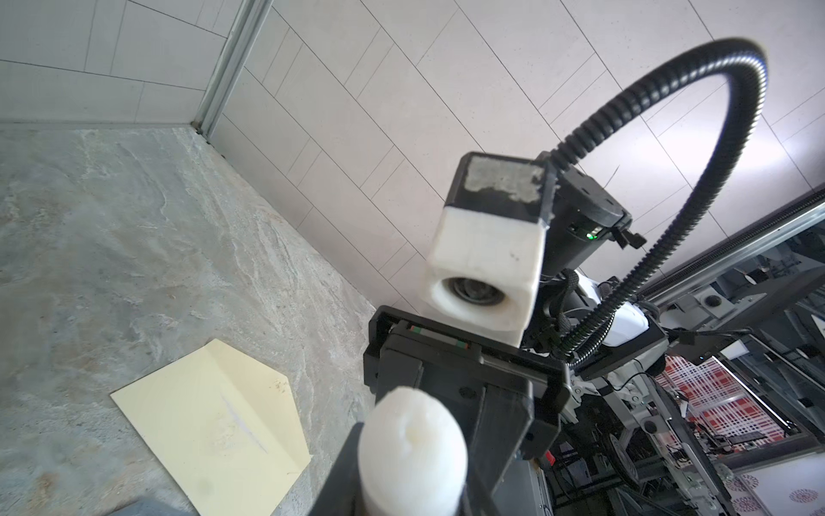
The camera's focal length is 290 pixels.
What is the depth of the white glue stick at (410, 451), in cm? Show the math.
Physical size ~ 2.3 cm
Endpoints: (357, 451), (466, 451)
Size in the image = 466 - 357 = 109 px
Distance from the camera = focal length * physical size / size in the image = 290 * 2.3 / 109 = 6.1 cm
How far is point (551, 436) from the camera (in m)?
0.146
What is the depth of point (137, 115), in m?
0.582
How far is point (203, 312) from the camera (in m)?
0.447
